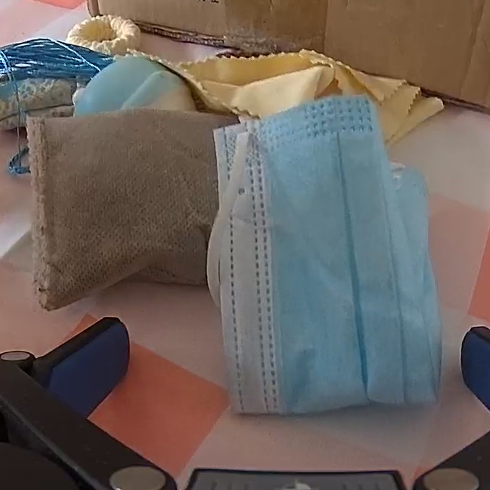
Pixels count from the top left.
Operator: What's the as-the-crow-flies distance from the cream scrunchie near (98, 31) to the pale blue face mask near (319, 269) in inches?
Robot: 8.6 inches
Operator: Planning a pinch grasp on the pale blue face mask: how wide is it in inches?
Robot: 2.4 inches
